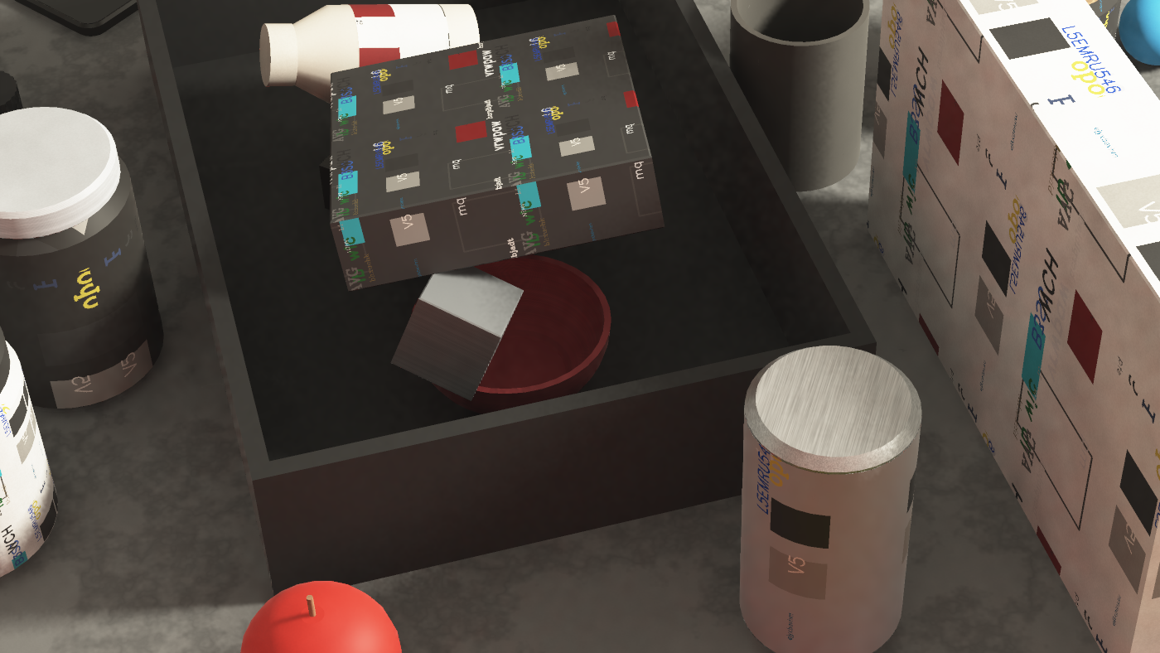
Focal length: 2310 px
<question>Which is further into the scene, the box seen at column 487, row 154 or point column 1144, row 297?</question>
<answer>The box seen at column 487, row 154</answer>
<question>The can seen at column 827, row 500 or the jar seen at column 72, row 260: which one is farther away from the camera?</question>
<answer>The jar</answer>
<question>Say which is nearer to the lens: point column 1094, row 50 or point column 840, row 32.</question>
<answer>Point column 1094, row 50</answer>
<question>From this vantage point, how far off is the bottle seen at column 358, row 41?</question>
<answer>109.9 centimetres</answer>
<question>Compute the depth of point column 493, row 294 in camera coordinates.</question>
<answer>97.7 centimetres</answer>
